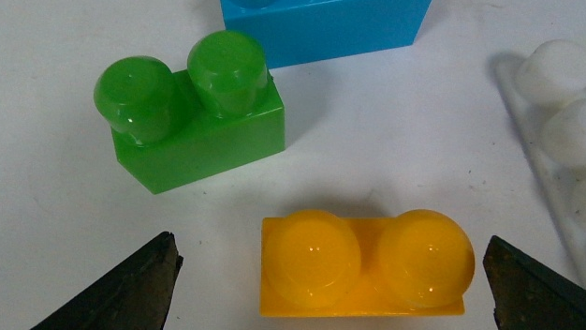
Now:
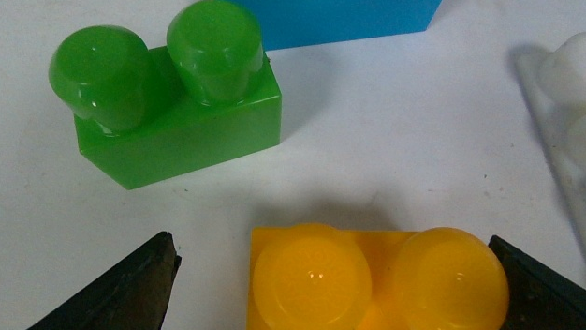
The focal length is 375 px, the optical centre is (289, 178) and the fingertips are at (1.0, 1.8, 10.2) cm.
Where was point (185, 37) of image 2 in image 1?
[202, 62]
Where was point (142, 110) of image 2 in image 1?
[168, 123]
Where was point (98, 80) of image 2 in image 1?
[133, 100]
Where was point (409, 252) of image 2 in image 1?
[391, 230]
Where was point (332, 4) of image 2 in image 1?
[327, 26]
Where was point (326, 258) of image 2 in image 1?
[322, 235]
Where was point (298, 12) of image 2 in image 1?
[297, 35]
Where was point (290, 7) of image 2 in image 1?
[290, 30]
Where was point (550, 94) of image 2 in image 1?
[526, 96]
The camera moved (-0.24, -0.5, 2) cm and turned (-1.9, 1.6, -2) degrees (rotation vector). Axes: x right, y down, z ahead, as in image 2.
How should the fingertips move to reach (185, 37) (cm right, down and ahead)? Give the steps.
Same point in image 1: (202, 62)
Lens distortion: small
With the camera's turn undone = (202, 62) rotated by (1.9, -1.6, 2) degrees = (194, 44)
Parallax in x = 194 - 185 = 9 px, too small to triangulate
Depth by eye ~ 9.9 cm
Right of the camera = (x - centre x) * depth / focal length = (185 - 289) * 9.9 / 375 = -2.7 cm
Down from the camera = (y - centre y) * depth / focal length = (37 - 178) * 9.9 / 375 = -3.7 cm
From the fingertips = (right, down, depth) - fingertips = (-2.7, -3.7, 9.9) - (1.0, 1.8, 10.2) = (-3.7, -5.5, -0.3) cm
Would the fingertips close on that exact spot? no
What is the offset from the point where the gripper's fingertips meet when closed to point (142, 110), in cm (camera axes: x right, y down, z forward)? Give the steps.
Same point in image 1: (168, 123)
Lens distortion: small
With the camera's turn undone = (168, 123) rotated by (1.9, -1.6, 2) degrees = (158, 105)
Parallax in x = 158 - 142 = 16 px
Pixels from centre = 158 - 289 = -131 px
Depth = (focal length * move right - pixels from centre * move ahead) / parallax = (375 * (-0.24) - (-131) * 2) / 16 = (-90 - (-262)) / 16 = 172 / 16 = 10.8 cm
Right of the camera = (x - centre x) * depth / focal length = (142 - 289) * 10.8 / 375 = -4.2 cm
Down from the camera = (y - centre y) * depth / focal length = (110 - 178) * 10.8 / 375 = -2.0 cm
From the fingertips = (right, down, depth) - fingertips = (-4.2, -2.0, 10.8) - (1.0, 1.8, 10.2) = (-5.2, -3.8, 0.6) cm
Would the fingertips close on that exact spot? no
